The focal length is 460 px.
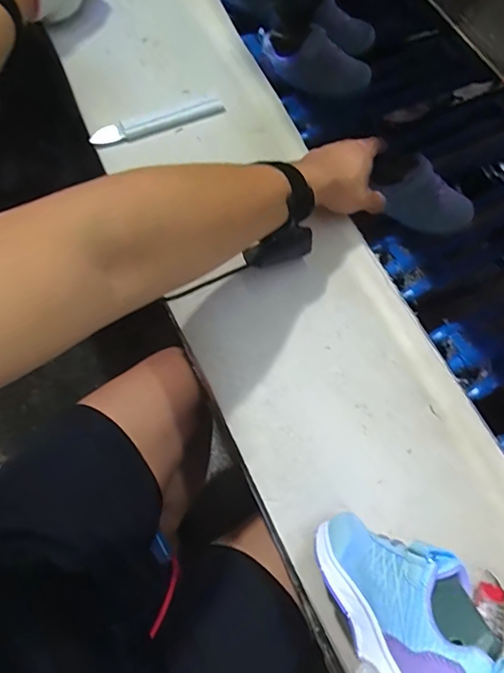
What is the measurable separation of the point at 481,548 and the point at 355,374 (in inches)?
7.42

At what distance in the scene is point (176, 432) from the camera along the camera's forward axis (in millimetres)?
677

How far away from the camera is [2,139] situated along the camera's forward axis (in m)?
0.646

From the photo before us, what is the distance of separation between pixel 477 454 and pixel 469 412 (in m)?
0.042

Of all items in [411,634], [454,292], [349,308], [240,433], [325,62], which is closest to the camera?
[411,634]

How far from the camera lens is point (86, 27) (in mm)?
660

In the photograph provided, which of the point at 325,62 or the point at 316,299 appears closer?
the point at 316,299

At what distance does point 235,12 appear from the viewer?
74.8 cm

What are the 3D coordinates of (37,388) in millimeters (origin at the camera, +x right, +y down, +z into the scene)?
(-555, 133, 1212)

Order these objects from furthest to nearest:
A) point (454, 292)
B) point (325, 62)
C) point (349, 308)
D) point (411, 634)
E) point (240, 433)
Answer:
point (454, 292), point (325, 62), point (349, 308), point (240, 433), point (411, 634)

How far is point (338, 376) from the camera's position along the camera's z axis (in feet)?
1.568

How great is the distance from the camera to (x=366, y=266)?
52.0 centimetres

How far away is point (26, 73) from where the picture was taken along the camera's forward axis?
583 mm

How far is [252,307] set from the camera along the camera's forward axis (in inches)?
19.76

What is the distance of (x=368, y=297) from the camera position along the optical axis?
0.508m

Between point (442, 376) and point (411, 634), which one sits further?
point (442, 376)

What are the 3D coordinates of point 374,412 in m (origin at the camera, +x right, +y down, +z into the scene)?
(0.123, 0.076, 0.466)

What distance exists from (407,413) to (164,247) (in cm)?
29.7

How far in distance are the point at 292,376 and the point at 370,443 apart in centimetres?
10.1

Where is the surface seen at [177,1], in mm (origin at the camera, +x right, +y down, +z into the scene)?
(-126, -568, 760)

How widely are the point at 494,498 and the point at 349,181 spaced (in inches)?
13.20

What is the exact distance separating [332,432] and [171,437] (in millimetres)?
289

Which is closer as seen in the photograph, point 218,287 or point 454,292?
point 218,287
